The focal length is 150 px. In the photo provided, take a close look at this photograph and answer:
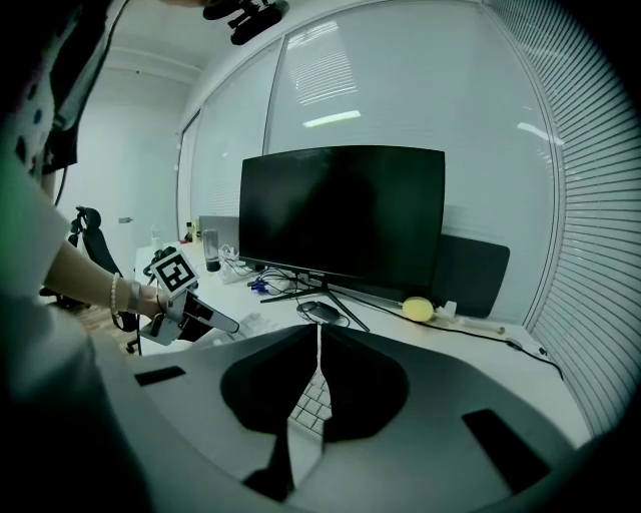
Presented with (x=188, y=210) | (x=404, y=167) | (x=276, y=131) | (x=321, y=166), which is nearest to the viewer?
(x=404, y=167)

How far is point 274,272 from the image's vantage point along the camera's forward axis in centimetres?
61.5

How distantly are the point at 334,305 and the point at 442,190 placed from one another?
43.9 centimetres

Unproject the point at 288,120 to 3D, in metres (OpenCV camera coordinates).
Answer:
(-0.162, -0.650, 0.600)

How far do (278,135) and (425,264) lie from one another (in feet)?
2.752

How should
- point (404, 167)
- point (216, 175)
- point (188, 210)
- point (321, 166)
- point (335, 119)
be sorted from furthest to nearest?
point (188, 210), point (216, 175), point (335, 119), point (321, 166), point (404, 167)

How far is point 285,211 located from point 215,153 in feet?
3.788

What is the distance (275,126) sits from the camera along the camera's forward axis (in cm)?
64.0

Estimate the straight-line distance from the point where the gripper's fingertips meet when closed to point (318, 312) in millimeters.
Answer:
302

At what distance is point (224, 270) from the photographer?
1.747 feet

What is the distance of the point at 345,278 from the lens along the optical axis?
0.413m

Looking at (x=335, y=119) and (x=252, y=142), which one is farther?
(x=252, y=142)

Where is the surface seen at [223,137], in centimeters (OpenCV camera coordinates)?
(-76.2, -89.5, 89.0)

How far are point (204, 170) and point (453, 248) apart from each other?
1782 millimetres

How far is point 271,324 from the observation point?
360 mm

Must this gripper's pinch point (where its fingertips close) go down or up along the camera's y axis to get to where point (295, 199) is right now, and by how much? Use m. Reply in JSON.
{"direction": "up", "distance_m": 0.206}

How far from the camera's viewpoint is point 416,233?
0.340 metres

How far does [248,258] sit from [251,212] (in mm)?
159

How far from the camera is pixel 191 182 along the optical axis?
4.171 feet

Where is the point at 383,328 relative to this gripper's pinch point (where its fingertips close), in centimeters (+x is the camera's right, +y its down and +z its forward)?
(17.1, 14.9, 26.0)

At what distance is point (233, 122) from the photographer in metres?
0.812

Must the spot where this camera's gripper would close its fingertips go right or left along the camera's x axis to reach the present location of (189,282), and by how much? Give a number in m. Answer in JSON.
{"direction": "left", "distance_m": 0.224}

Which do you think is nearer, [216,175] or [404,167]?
[404,167]

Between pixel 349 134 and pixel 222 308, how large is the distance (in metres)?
0.748

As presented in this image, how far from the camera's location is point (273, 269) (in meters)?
0.634

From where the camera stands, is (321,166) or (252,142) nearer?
(321,166)

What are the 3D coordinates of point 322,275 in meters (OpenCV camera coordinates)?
(0.000, 0.064, 0.431)
